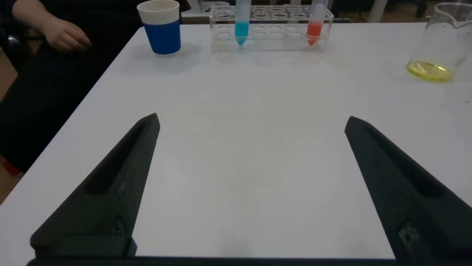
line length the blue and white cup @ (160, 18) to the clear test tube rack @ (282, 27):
29.5 centimetres.
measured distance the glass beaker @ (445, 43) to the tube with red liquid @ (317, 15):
21.0 centimetres.
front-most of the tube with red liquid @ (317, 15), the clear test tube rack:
The tube with red liquid.
